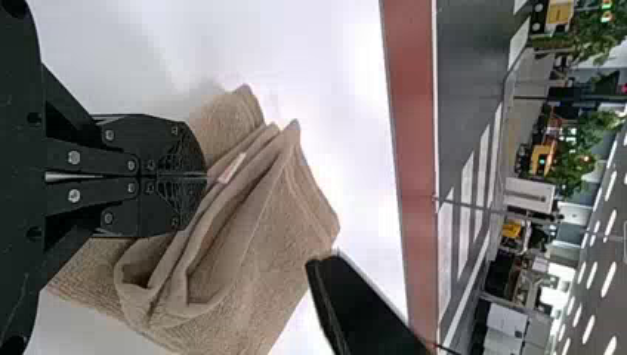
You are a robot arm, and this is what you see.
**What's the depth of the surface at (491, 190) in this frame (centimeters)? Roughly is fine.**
approximately 616 centimeters

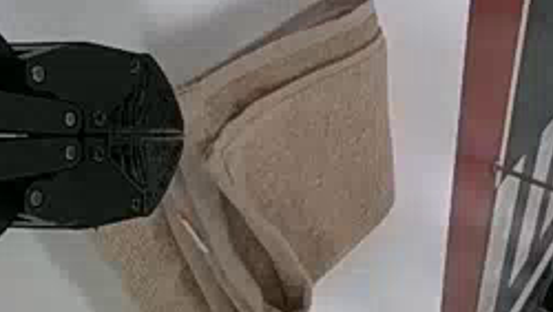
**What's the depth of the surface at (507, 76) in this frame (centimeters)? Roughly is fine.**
approximately 297 centimeters

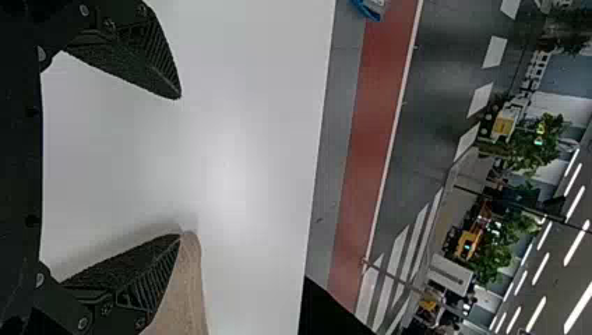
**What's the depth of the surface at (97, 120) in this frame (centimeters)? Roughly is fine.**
approximately 23 centimeters

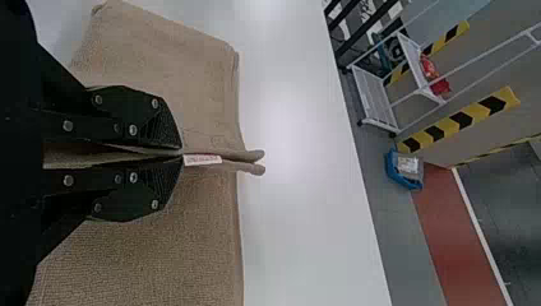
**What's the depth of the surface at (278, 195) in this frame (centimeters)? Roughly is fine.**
approximately 35 centimeters

